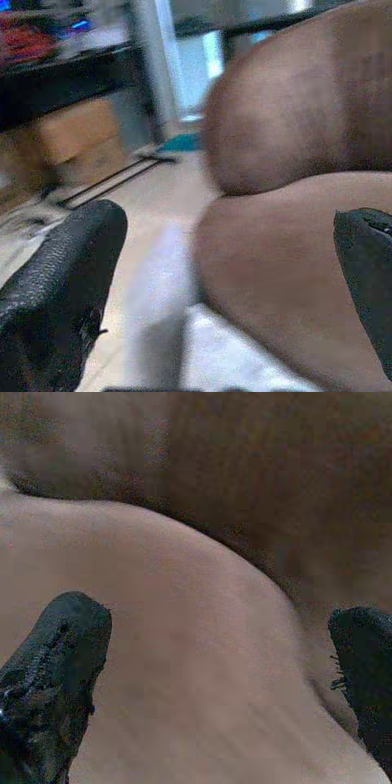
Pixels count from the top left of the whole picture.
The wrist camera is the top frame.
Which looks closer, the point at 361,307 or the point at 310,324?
the point at 361,307

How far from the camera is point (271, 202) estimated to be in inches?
25.57

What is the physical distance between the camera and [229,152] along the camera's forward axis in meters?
0.68

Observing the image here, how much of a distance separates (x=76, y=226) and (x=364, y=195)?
0.63 m

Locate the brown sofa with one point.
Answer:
(333,187)

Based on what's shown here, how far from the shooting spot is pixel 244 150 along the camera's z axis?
26.82 inches

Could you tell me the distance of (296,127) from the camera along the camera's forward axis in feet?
2.35

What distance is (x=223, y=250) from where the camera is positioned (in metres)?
0.56

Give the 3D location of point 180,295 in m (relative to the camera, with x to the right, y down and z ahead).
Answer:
(-0.024, 0.158, 0.527)

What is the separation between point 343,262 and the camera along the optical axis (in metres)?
0.10

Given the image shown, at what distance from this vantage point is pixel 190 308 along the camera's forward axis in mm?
511

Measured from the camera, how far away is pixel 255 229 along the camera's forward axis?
1.870ft

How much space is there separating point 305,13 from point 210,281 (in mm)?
763

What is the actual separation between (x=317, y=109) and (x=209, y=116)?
239mm

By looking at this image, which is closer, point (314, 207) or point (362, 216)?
point (362, 216)

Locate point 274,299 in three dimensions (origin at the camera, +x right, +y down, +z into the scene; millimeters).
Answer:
(105, 140, 445)

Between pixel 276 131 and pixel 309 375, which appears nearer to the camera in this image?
pixel 309 375

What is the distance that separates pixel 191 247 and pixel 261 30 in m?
0.71
